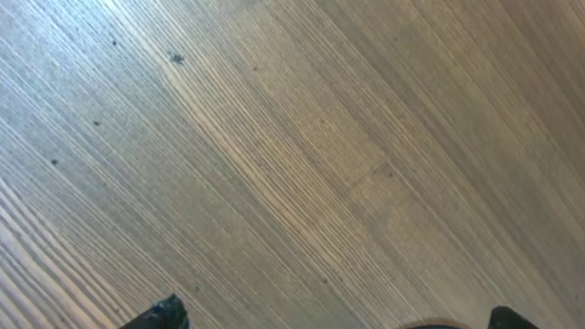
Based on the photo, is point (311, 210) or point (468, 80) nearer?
point (311, 210)

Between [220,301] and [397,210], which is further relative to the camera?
[397,210]

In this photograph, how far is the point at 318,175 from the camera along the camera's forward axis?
1.222 ft

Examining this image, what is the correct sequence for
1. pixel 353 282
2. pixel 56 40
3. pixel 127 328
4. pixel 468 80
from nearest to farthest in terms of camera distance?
pixel 127 328, pixel 56 40, pixel 353 282, pixel 468 80

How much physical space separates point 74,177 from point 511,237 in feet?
1.19

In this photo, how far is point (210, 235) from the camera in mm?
355

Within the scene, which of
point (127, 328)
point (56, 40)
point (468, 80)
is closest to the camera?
point (127, 328)

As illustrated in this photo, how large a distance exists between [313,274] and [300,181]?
0.245ft

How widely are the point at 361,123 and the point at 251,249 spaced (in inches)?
5.30

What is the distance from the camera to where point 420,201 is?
0.39 meters

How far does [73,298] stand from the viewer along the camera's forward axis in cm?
33.6

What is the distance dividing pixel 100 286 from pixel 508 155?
35.3 centimetres

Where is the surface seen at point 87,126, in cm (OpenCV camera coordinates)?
(-14.2, -2.7, 34.0)

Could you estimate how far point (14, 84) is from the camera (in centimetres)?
33.2

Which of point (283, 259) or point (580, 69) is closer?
point (283, 259)

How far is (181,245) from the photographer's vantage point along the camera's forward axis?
350 millimetres

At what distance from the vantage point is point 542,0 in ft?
1.38

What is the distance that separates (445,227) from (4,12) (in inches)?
14.50

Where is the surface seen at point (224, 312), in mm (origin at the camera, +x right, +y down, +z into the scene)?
(-50, 112, 355)

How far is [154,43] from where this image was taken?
13.80 inches

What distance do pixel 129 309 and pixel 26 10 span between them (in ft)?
0.72

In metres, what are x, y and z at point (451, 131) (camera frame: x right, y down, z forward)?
(0.141, -0.029, 0.398)

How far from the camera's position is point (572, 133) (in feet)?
1.39
